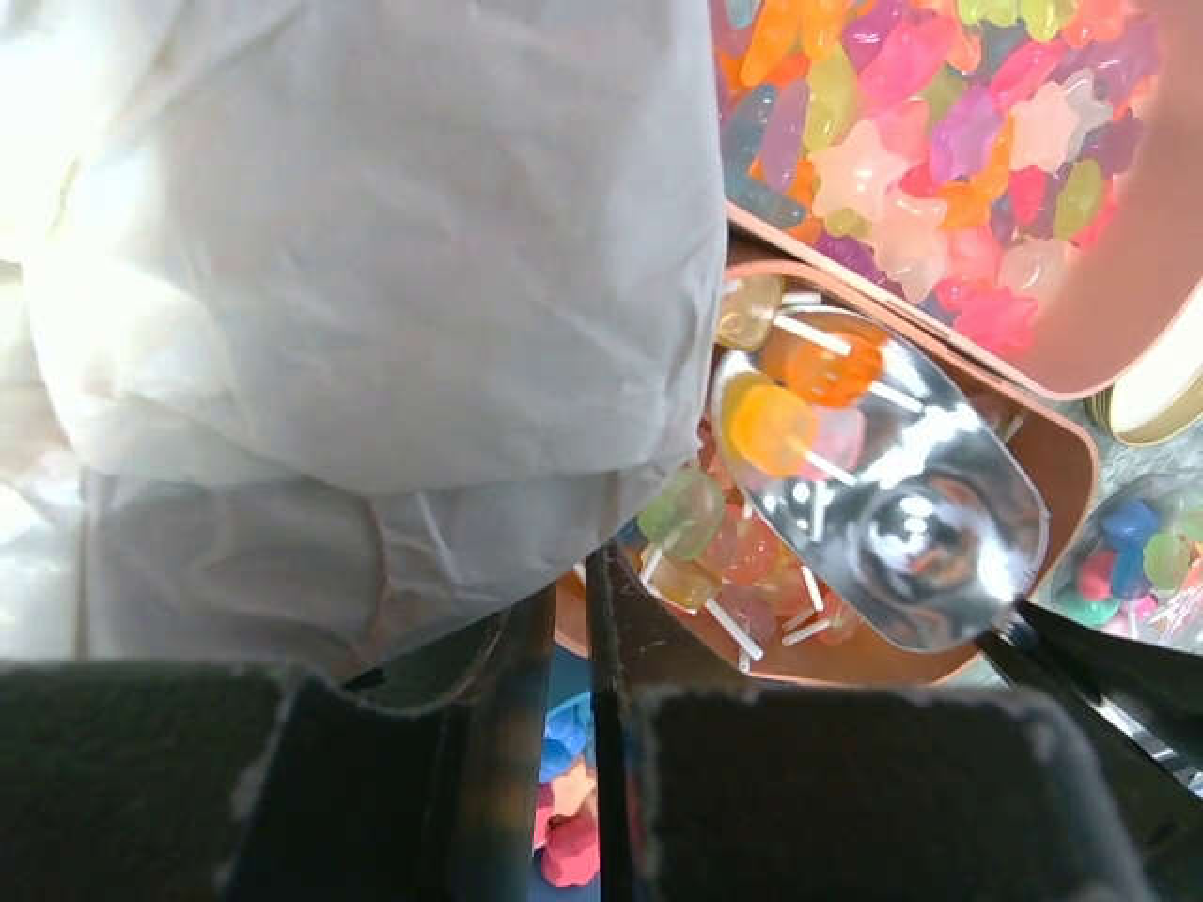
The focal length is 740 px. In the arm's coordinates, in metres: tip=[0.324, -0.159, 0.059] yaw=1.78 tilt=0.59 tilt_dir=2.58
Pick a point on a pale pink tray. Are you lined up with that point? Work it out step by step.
Pale pink tray: pixel (1124, 290)
Spot straight below the gripper: (534, 495)
Gap right in the picture ≈ 0.185 m
Gap up in the picture ≈ 0.030 m
Picture right, in the arm's axes = (cos(yaw), sin(yaw)) = (cos(1.78), sin(1.78)) = (-0.208, 0.978)
Picture up, in the arm's axes = (-sin(yaw), cos(yaw)) = (-0.978, -0.208)
Move = gap right × picture right + gap up × picture up = 0.185 × (-0.208, 0.978) + 0.030 × (-0.978, -0.208) = (-0.068, 0.175) m
Target = tip + move = (0.324, -0.159) + (-0.068, 0.175) = (0.256, 0.016) m
Distance to move = √((-0.068)² + 0.175²) = 0.188 m
Lined up (within 0.02 m)? 0.188 ≥ 0.02, so no
